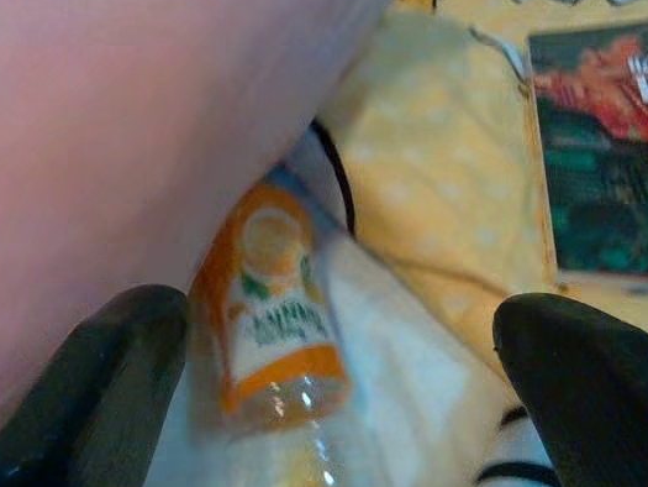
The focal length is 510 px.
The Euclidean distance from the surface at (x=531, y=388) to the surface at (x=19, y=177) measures 120 millimeters.
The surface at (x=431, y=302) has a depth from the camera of 229 millimeters.
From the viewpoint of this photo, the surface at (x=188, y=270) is 156 millimeters away.
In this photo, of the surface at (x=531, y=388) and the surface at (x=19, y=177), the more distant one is the surface at (x=19, y=177).
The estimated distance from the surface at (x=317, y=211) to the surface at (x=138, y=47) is 137 millimeters.
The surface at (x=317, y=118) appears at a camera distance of 250 millimeters.
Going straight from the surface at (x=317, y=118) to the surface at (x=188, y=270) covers 124 millimeters.
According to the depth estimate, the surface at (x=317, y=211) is 260 millimeters from the camera.
